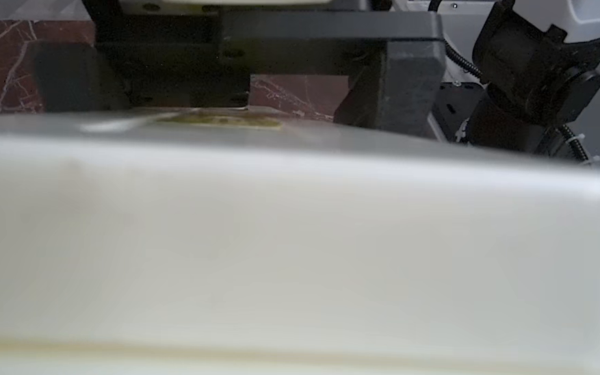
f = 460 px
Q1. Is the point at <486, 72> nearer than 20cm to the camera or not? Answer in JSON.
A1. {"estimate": false}

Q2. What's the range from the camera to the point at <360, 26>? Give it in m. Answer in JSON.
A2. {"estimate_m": 0.141}

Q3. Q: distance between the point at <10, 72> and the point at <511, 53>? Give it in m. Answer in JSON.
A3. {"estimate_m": 0.498}

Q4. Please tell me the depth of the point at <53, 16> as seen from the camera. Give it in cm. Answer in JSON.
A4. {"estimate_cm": 60.7}

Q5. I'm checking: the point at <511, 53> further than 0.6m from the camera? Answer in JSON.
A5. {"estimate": false}

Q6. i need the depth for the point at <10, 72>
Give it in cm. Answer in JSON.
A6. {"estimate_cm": 46.3}

